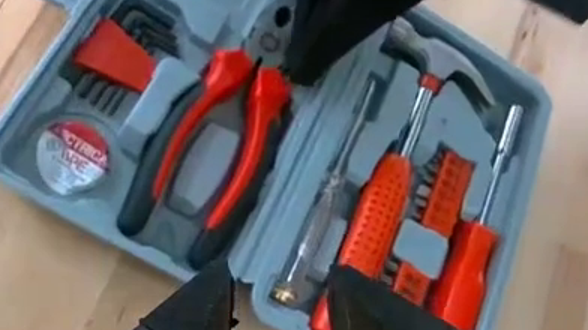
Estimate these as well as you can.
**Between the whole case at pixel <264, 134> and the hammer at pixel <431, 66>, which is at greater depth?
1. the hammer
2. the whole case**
1. the hammer

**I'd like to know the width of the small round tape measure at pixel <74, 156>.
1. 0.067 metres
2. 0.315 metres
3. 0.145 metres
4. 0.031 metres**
4. 0.031 metres

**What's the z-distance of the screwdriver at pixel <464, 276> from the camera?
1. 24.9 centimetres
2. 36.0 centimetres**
1. 24.9 centimetres

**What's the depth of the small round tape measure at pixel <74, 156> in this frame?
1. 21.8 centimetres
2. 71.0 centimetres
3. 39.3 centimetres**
1. 21.8 centimetres

